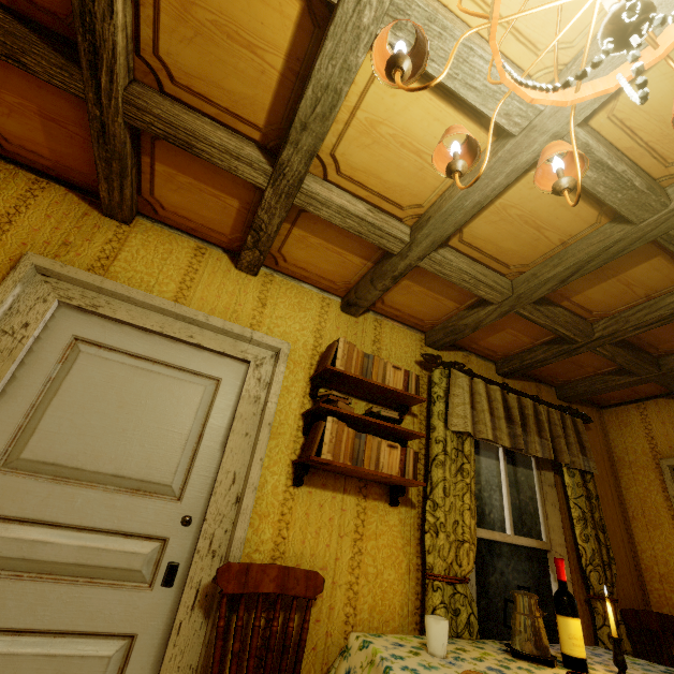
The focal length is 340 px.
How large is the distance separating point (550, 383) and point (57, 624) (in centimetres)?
404

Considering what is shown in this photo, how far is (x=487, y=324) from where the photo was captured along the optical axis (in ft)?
8.51

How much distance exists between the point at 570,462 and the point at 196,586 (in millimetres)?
2982

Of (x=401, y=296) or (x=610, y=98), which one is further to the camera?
(x=401, y=296)

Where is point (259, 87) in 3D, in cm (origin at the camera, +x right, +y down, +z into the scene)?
(-34, -110, 150)

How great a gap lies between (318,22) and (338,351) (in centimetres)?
161

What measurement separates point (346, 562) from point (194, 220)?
7.59 feet

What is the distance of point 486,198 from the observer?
1678mm

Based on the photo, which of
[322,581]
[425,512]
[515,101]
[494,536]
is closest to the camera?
[515,101]

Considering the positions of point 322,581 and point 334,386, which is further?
point 334,386

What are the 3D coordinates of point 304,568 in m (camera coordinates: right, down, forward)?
(-0.18, 1.27, 1.89)

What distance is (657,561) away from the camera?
10.0 ft

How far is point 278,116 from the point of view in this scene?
1598 millimetres

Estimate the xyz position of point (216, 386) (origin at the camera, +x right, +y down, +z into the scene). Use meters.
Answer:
(-0.75, 0.31, 2.12)

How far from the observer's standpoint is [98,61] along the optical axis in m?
1.39

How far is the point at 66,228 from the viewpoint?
6.62ft

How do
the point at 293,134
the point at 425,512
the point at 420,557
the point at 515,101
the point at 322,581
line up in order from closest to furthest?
the point at 515,101, the point at 293,134, the point at 322,581, the point at 420,557, the point at 425,512

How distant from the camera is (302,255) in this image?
2404 millimetres

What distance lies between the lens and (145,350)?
2002 mm

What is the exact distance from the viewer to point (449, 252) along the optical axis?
2130 mm

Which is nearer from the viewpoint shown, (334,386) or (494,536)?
(334,386)

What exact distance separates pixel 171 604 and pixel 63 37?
2561 mm

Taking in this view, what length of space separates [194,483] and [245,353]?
79 centimetres
